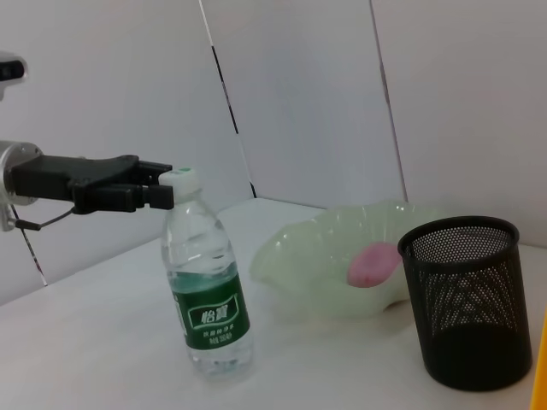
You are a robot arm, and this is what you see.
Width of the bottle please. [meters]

About 0.055 meters.

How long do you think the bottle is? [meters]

About 0.176 meters.

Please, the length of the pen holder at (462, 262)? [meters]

About 0.126 meters.

